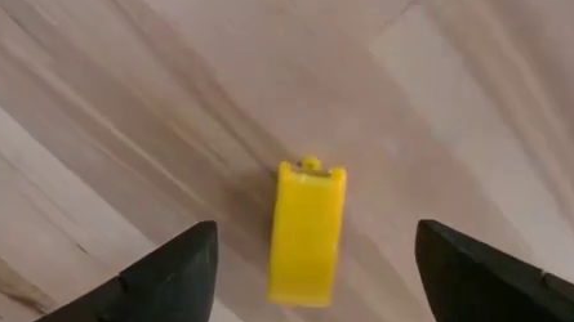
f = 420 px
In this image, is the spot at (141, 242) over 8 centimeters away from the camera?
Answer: Yes.
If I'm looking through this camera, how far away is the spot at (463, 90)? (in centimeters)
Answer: 11.3
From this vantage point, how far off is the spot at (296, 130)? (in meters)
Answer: 0.118
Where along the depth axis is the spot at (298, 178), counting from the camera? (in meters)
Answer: 0.105
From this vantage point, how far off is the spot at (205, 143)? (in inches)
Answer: 4.7
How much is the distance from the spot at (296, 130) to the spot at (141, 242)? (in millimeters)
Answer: 62
